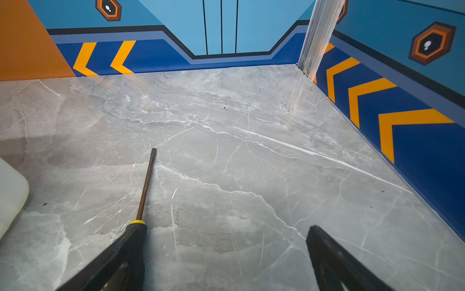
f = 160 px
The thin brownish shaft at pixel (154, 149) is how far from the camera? The camera is separated from the thin brownish shaft at pixel (154, 149) by 8.9 inches.
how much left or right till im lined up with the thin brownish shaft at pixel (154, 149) The lateral move that lines the hand up with the thin brownish shaft at pixel (154, 149) is 4.2 inches left.
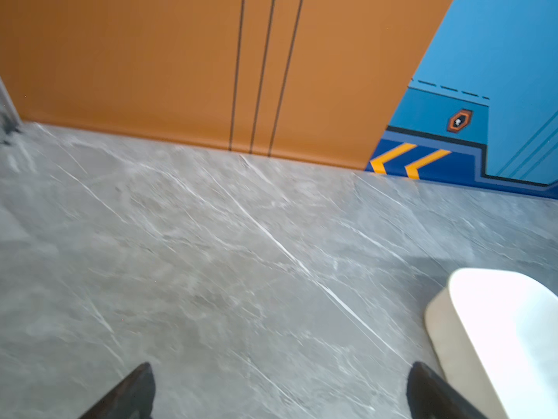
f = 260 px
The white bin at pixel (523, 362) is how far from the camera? The camera is separated from the white bin at pixel (523, 362) by 12.6 inches.
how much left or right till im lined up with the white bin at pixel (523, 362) The lateral move that lines the hand up with the white bin at pixel (523, 362) is 11.5 inches right.
